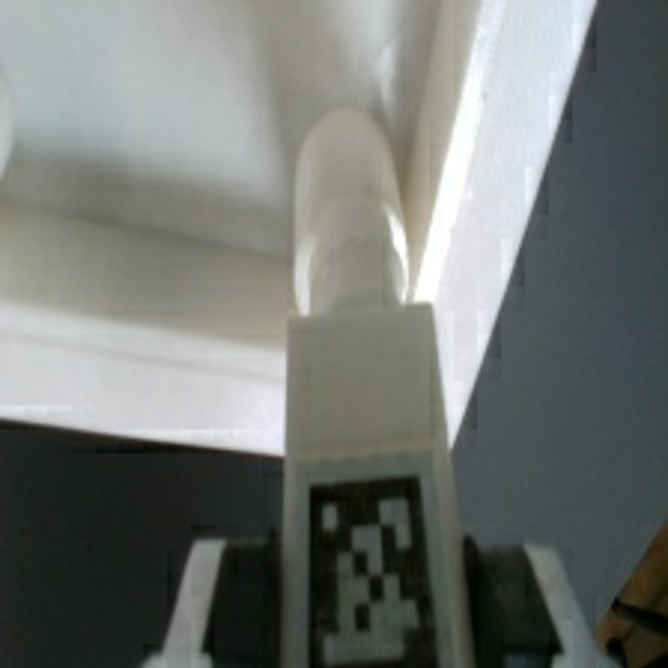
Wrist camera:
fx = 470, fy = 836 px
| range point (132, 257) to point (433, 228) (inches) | 3.6 |
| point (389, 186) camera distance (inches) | 5.1 |
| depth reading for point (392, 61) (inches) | 5.4 |
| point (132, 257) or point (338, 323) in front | point (338, 323) |
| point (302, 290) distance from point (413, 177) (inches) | 1.6 |
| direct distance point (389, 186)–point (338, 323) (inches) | 2.1 |
